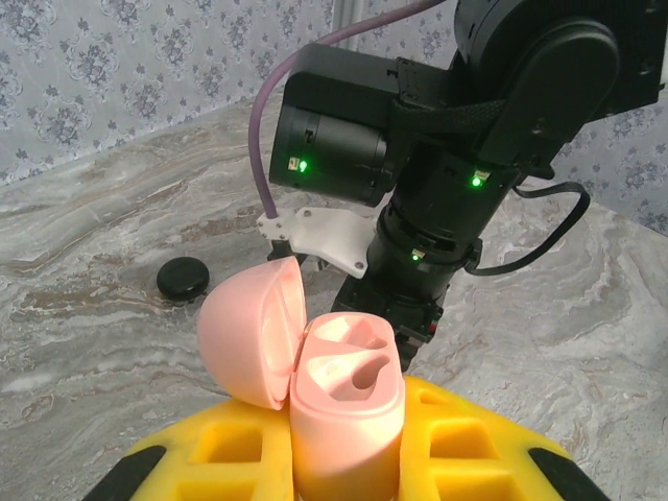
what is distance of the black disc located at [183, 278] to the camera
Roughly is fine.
about 40 cm
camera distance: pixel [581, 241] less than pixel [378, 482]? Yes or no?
no
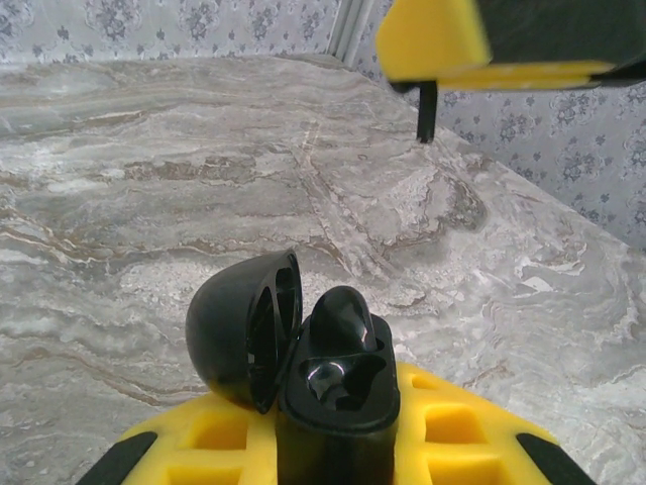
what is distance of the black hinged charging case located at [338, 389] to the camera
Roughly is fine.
about 7 cm
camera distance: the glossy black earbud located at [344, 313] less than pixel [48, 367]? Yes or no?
yes
